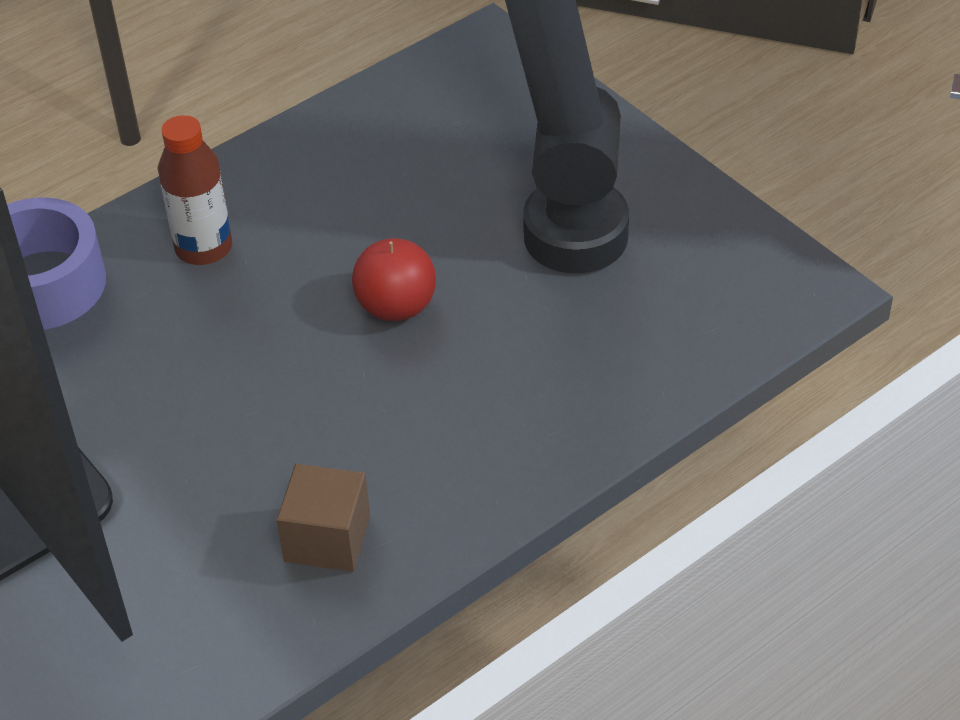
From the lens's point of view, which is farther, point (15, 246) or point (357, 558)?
point (357, 558)

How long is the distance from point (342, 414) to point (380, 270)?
0.377 feet

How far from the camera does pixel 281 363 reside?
1.457m

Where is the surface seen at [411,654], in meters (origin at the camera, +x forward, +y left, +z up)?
(1.996, 0.072, -0.311)

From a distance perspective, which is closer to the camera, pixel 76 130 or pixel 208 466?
pixel 208 466

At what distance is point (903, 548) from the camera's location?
1.186 m

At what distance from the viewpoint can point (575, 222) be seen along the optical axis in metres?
1.491

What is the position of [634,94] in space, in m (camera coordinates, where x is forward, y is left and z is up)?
(2.598, -0.213, 0.365)

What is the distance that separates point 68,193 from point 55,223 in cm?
100.1

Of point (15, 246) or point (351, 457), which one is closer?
point (15, 246)

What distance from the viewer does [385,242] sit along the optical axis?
1460 mm

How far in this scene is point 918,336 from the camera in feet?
7.483

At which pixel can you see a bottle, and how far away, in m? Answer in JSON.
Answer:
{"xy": [193, 193], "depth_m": 1.475}

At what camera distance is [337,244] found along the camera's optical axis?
5.064ft

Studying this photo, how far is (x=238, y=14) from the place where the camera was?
9.004ft

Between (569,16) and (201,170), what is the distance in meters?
0.318

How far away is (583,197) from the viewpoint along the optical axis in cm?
145.6

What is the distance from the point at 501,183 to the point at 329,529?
416 millimetres
